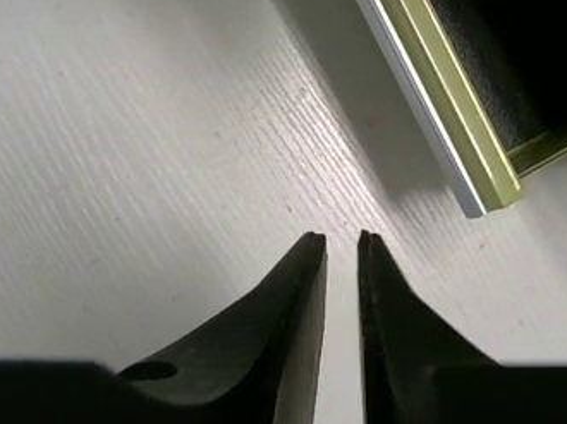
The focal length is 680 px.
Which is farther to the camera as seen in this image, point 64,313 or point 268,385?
point 64,313

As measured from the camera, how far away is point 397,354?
0.082 metres

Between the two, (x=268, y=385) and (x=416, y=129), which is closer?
(x=268, y=385)

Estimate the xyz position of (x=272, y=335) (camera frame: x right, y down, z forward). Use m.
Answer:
(-0.001, 0.016, 0.091)

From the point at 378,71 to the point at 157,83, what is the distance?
0.315 ft

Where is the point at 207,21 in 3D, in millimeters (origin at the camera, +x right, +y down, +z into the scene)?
(-32, -82, 291)

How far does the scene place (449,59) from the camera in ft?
0.725

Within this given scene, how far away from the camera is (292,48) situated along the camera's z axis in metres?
0.293

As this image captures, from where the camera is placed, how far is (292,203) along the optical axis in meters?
0.296

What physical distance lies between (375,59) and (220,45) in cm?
6.8

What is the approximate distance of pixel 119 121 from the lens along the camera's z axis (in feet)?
0.953

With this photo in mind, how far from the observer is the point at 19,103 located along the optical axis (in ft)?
0.945

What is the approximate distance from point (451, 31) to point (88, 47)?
0.505 feet

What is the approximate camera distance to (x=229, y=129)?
29.3cm

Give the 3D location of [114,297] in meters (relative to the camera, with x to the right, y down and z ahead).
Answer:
(-0.069, 0.035, 0.293)

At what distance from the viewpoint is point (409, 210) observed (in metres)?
0.299

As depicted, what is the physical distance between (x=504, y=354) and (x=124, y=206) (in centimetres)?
18.1

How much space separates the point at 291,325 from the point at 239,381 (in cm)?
2.6

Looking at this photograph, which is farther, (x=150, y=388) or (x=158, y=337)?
(x=158, y=337)

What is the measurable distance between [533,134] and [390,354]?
232mm

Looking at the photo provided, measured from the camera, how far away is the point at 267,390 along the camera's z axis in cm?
7.8
